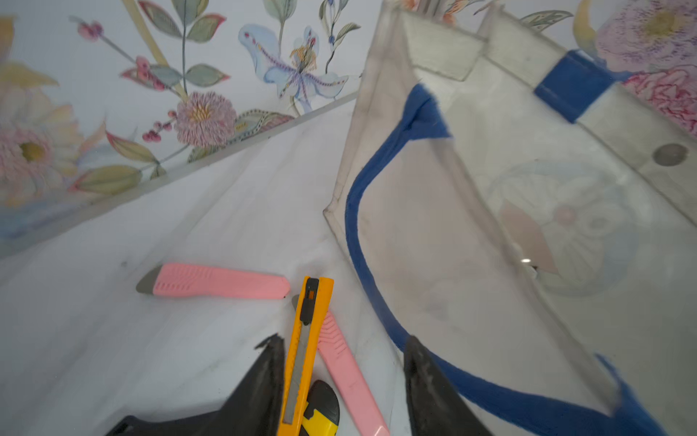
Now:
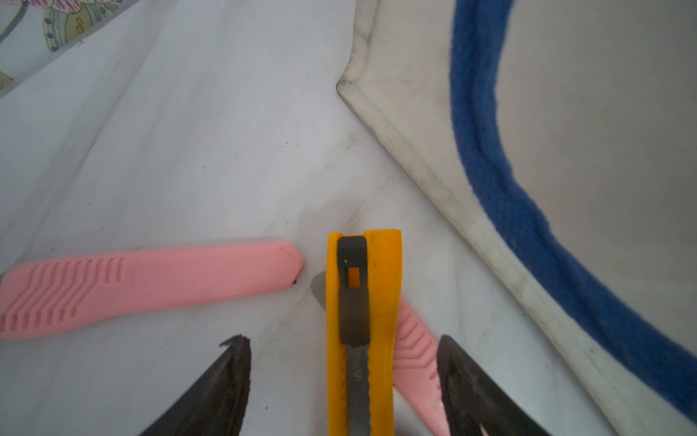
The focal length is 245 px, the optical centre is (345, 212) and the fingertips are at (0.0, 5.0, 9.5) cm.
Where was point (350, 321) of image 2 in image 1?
[305, 313]
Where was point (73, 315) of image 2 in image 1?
[187, 289]
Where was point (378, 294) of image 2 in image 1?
[319, 303]
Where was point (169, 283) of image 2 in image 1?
[230, 285]
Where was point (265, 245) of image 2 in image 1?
[275, 277]
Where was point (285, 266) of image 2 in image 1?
[282, 288]
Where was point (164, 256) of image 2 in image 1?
[231, 272]
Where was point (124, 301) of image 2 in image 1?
[209, 288]
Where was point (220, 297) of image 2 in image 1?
[251, 296]
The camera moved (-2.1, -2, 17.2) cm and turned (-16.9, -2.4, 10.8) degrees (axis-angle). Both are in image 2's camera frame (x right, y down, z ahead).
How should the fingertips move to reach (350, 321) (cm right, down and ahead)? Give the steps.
Same point in image 1: (305, 313)
Lens distortion: small, but non-square pixels can throw off triangulation
Depth ≈ 10.4 cm
Right of the camera ≈ 0.2 cm
Down from the camera ≈ 4.3 cm
From the fingertips = (right, down, depth) - fingertips = (0.2, 4.3, 10.4) - (0.0, 5.0, 9.5) = (0.2, -0.7, 0.9) cm
Between the fingers? maybe
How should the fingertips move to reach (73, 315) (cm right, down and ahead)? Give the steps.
Same point in image 1: (187, 289)
Lens distortion: small
Corrected for the turn = (187, 289) rotated by (16.9, 2.4, -10.8) degrees = (219, 238)
Shift in x = 219 - 73 = 146 px
Pixels from centre = 219 - 345 = -126 px
Depth = (focal length × move right - pixels from centre × move ahead) / shift = (245 × (-2.1) - (-126) × 17.2) / 146 = (-514.5 - (-2167.2)) / 146 = 1652.7 / 146 = 11.3 cm
Right of the camera ≈ -12.6 cm
Down from the camera ≈ 4.5 cm
From the fingertips = (right, down, depth) - fingertips = (-12.6, 4.5, 11.3) - (0.0, 5.0, 9.5) = (-12.6, -0.5, 1.8) cm
Between the fingers? no
